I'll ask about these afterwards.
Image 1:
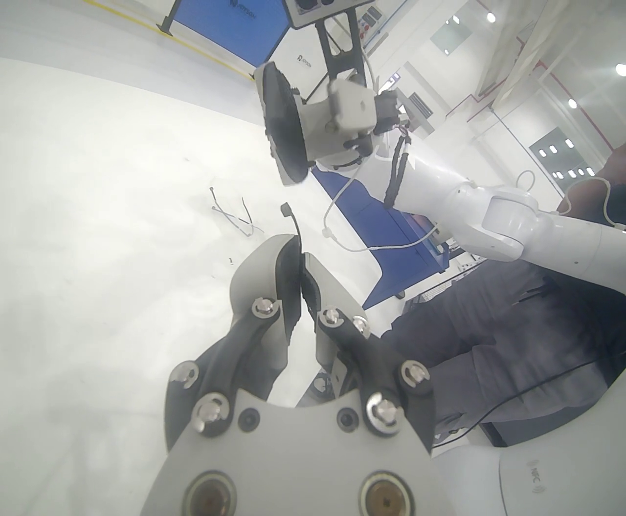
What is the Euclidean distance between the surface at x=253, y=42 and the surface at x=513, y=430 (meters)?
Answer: 5.13 meters.
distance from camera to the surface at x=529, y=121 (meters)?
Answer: 4.69 meters.
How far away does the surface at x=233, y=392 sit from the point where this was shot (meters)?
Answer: 0.07 meters.
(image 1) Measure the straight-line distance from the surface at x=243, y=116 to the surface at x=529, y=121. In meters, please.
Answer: 6.18 meters.
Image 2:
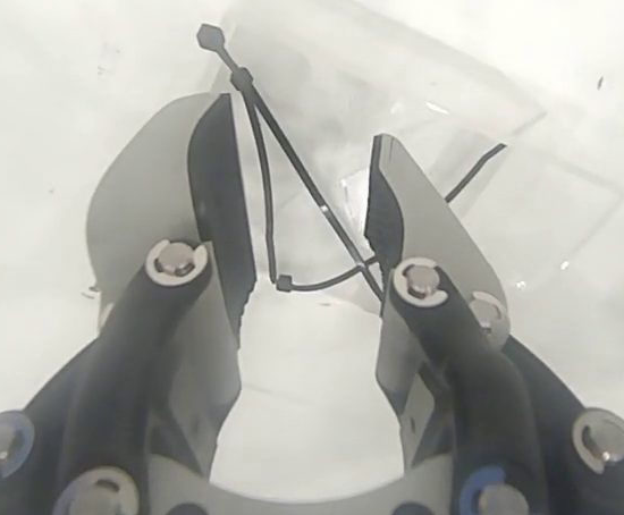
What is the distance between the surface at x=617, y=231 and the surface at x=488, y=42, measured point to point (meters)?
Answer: 0.08 meters.
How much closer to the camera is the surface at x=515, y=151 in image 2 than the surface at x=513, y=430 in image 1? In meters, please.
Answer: 1.74 meters.
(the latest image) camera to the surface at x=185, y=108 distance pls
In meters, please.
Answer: 0.12 meters.
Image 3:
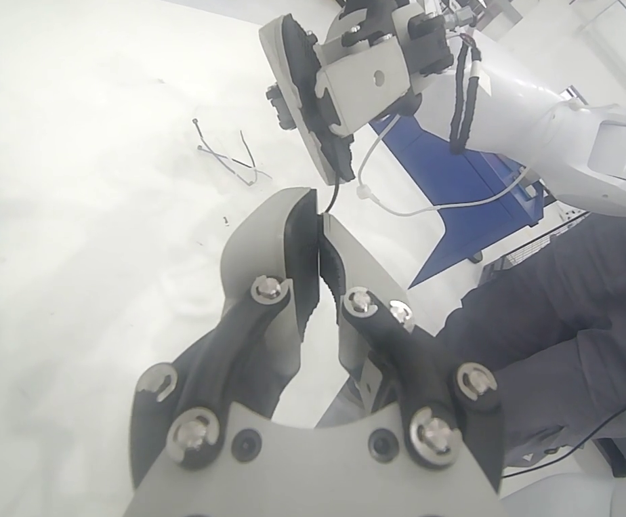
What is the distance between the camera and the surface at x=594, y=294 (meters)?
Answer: 0.62 meters.
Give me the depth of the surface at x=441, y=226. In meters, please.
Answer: 0.71 meters.
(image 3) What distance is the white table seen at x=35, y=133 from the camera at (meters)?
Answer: 0.27 meters.
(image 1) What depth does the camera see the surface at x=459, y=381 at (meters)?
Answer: 0.66 meters.
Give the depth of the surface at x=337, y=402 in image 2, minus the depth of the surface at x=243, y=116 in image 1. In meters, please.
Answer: -2.23 meters.
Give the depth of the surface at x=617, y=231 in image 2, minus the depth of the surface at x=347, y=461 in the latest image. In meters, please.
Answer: 0.11 meters.
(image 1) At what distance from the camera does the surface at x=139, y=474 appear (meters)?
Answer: 0.17 meters.
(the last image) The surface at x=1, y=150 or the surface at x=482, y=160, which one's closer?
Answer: The surface at x=1, y=150.
